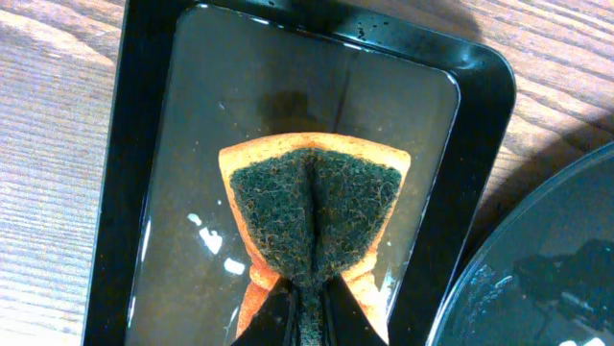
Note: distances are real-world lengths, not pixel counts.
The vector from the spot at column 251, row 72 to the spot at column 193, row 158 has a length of 6 cm.
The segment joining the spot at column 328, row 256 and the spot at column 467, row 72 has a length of 15 cm.
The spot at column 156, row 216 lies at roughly 19 cm from the camera.
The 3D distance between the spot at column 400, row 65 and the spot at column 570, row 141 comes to 13 cm.
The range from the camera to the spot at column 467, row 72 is 18 cm.
